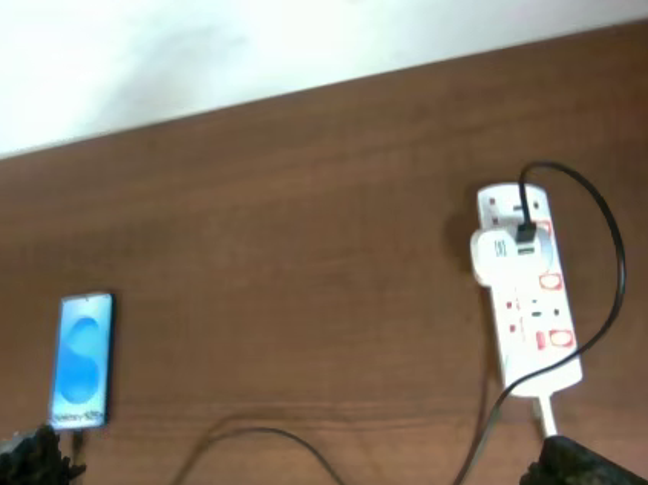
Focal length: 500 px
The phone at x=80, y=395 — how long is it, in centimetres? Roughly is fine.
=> 15cm
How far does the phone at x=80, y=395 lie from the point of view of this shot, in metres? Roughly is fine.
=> 0.57m
